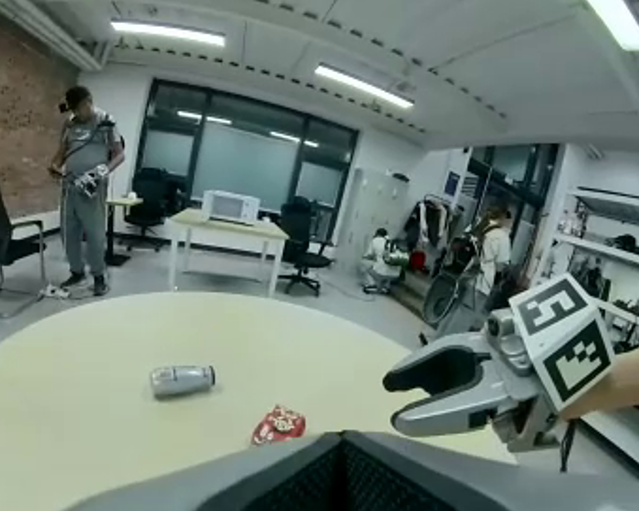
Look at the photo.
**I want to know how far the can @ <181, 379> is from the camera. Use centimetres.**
40cm

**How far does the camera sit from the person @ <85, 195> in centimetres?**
193cm

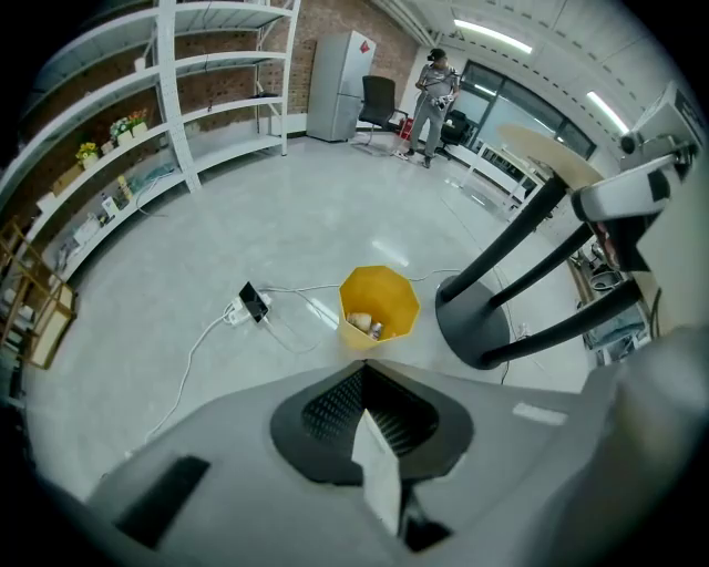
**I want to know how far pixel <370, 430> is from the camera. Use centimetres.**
46cm

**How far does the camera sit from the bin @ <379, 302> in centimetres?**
61cm

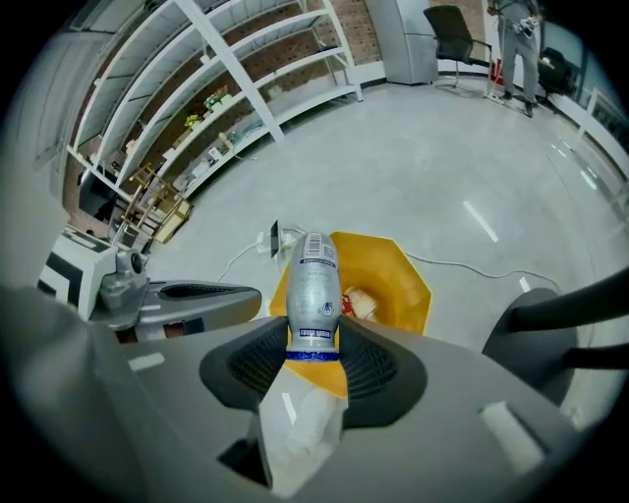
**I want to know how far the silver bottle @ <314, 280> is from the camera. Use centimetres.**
12cm

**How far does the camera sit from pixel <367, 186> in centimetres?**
65cm

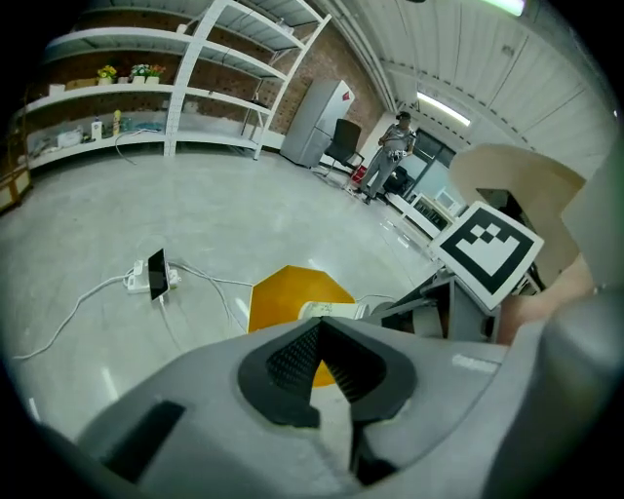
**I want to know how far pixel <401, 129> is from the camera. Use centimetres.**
176cm

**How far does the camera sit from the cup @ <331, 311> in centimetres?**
20cm

